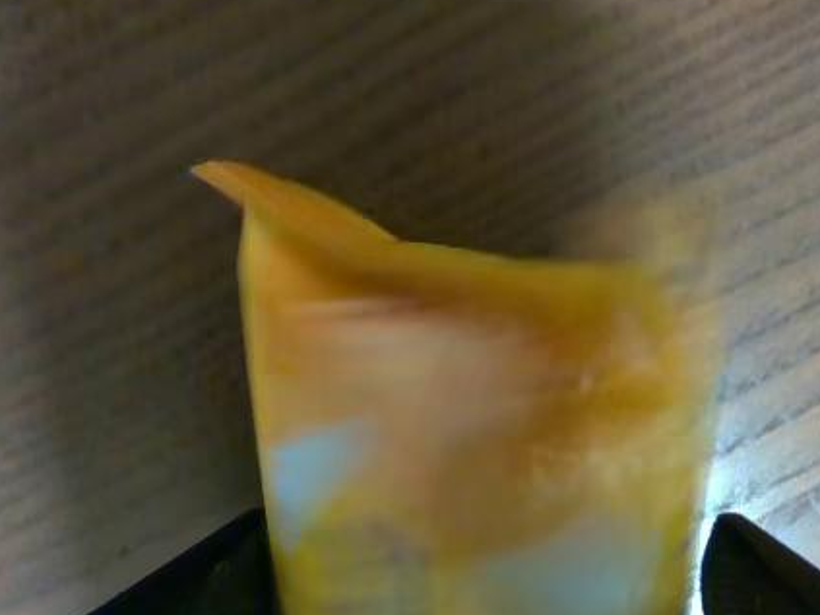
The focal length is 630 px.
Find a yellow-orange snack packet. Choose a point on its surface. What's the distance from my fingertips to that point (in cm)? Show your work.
Where the fingertips would meet: pixel (484, 543), depth ≈ 9.5 cm
Yellow-orange snack packet: pixel (479, 390), depth ≈ 8.3 cm
Ahead = object depth - fingertip depth = 8.3 - 9.5 = -1.2 cm
Right of the fingertips ≈ 0.0 cm
Down from the fingertips ≈ -2.4 cm
Total distance = √(ahead² + right² + down²) = √((-1.2)² + 0.0² + (-2.4)²) = 2.7 cm
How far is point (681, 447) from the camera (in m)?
0.098
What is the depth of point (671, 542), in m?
0.097
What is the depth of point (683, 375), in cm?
9.7
